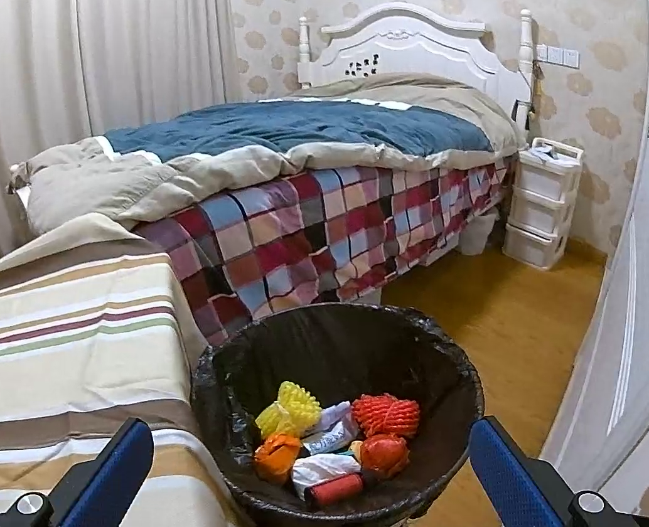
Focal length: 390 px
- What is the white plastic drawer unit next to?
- It is next to the head end of the bed, by the wall.
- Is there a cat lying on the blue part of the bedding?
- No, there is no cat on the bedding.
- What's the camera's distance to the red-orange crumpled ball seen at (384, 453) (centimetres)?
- Approximately 33.4 cm
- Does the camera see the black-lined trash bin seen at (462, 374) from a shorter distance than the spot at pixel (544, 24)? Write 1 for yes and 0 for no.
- 1
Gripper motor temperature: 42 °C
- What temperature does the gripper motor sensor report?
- 42 °C
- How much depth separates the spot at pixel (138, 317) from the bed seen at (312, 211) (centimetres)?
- Approximately 48.6 cm
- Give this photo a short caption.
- Colourful items in a lined bin in a bedroom
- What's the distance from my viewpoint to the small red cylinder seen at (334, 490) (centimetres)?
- Approximately 30.1 cm
